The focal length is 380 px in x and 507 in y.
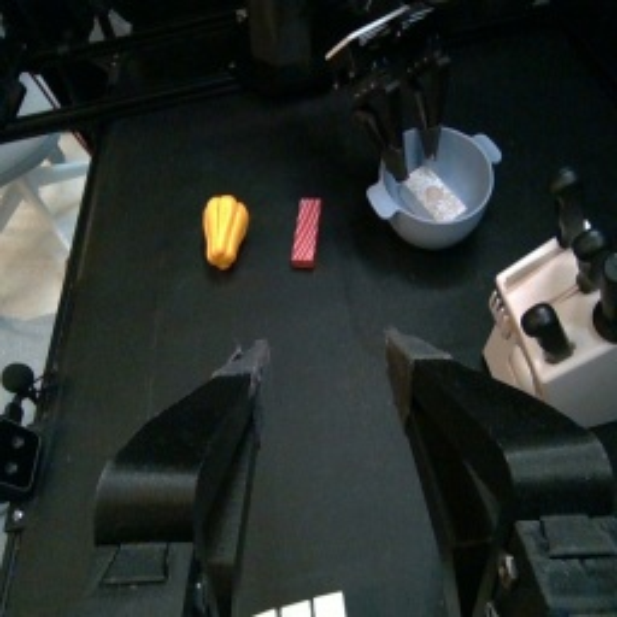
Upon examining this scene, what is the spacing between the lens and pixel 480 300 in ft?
1.30

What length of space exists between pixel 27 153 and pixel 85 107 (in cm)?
58.1

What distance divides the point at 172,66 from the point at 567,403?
0.69 m

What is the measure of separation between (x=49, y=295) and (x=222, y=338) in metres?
1.23

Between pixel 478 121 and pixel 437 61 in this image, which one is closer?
pixel 437 61

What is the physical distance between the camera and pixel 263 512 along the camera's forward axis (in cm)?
32.4

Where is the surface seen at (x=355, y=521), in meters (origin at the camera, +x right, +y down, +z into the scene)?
(0.037, 0.134, 0.312)

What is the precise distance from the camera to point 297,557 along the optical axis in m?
0.30

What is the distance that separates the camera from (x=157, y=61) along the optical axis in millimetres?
681

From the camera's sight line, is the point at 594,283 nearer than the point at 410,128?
Yes

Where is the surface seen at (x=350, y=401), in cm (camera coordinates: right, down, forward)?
(3.9, 6.8, 36.4)

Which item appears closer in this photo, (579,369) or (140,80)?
(579,369)

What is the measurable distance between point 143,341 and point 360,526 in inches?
10.82

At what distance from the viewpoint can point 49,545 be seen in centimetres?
33.1

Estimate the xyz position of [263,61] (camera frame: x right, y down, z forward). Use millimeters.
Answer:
(-71, -278, 570)

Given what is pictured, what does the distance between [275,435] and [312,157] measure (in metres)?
0.30

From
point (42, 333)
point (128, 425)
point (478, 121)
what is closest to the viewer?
point (128, 425)

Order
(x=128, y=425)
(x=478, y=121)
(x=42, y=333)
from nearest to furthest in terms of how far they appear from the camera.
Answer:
(x=128, y=425) < (x=478, y=121) < (x=42, y=333)

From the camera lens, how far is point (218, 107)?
614 millimetres

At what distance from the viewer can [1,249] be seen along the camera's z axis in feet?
4.73

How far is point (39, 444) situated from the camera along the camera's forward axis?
36.7 centimetres

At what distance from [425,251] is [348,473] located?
212 millimetres

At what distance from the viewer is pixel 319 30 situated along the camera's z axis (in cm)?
54.6
